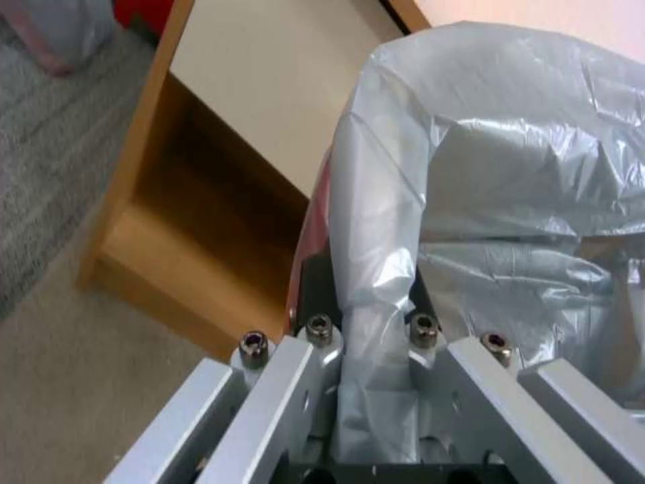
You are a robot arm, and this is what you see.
Is the spot at pixel column 278, row 91 or the spot at pixel column 280, row 224 the nearer one?
A. the spot at pixel column 278, row 91 B. the spot at pixel column 280, row 224
-> A
